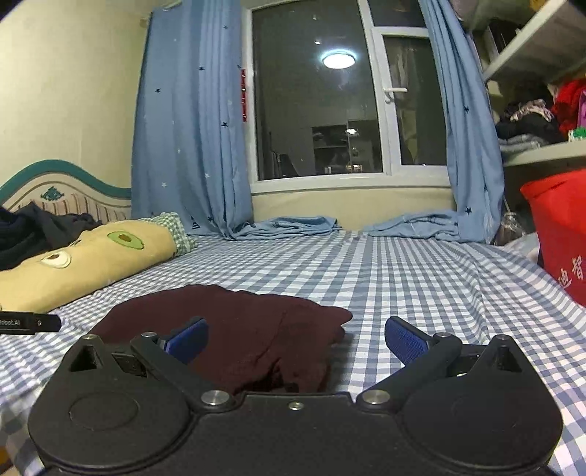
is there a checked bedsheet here Yes.
